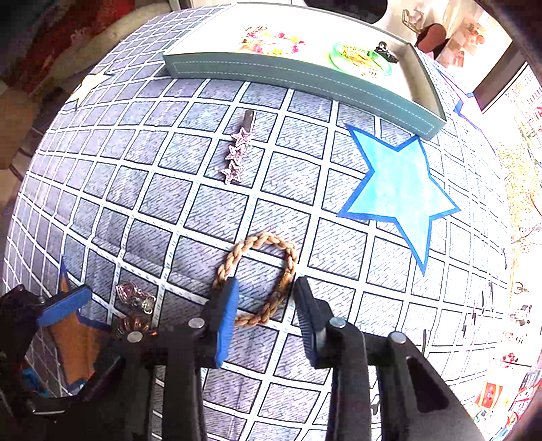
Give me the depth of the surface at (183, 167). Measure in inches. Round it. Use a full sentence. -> Relative to the camera, the surface at (183, 167) sits at a depth of 6 in.
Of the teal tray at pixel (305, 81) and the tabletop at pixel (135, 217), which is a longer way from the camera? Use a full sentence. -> Of the teal tray at pixel (305, 81) and the tabletop at pixel (135, 217), the one with the larger depth is the teal tray.
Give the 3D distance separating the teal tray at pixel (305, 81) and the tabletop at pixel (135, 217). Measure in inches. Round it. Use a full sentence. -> The teal tray at pixel (305, 81) and the tabletop at pixel (135, 217) sit about 8 in from each other.
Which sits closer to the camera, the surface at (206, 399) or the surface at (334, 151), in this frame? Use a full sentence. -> Measured from the camera, the closer of the surface at (206, 399) and the surface at (334, 151) is the surface at (206, 399).
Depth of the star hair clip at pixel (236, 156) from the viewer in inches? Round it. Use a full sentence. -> The distance between the camera and the star hair clip at pixel (236, 156) comes out to 6 in.
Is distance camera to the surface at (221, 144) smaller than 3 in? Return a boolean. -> false
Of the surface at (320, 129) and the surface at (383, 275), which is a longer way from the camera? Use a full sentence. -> From the camera's viewpoint, the farther of the surface at (320, 129) and the surface at (383, 275) is the surface at (320, 129).
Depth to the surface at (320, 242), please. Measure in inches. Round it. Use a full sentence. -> The surface at (320, 242) is at a depth of 5 in.
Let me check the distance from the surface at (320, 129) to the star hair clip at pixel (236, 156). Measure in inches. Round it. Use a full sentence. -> The estimated distance from the star hair clip at pixel (236, 156) to the surface at (320, 129) is 3 in.
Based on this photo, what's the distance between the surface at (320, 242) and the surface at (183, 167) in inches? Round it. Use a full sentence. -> In the real scene, the surface at (320, 242) and the surface at (183, 167) are separated by 5 in, point to point.
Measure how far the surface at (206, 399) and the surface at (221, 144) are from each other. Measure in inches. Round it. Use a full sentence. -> The Euclidean distance from the surface at (206, 399) to the surface at (221, 144) measures 8 in.
